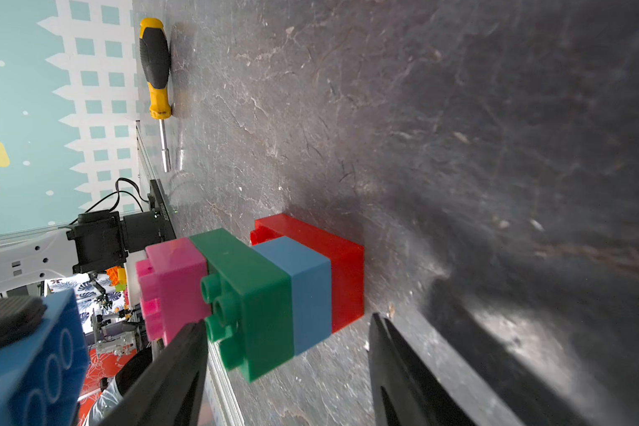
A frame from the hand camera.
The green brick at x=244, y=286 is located 2 cm from the end effector's fingertips.
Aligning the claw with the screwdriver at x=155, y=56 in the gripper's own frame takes 15 cm to the left and 7 cm up.
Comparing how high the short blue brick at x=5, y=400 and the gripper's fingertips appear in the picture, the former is lower.
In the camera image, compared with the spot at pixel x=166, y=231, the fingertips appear lower.
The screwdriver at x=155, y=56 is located 33 cm from the end effector's fingertips.
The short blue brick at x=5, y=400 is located 7 cm from the end effector's fingertips.
